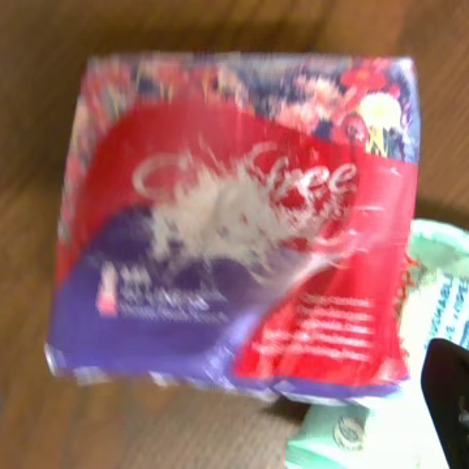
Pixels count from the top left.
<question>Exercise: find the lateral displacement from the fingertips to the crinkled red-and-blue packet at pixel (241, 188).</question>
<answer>To line the gripper up with the crinkled red-and-blue packet at pixel (241, 188), it needs to move 15 mm right.</answer>
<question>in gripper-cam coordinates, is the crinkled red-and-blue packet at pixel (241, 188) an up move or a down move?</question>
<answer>From the wrist cam's viewpoint, getting the tool on the crinkled red-and-blue packet at pixel (241, 188) means going up.</answer>
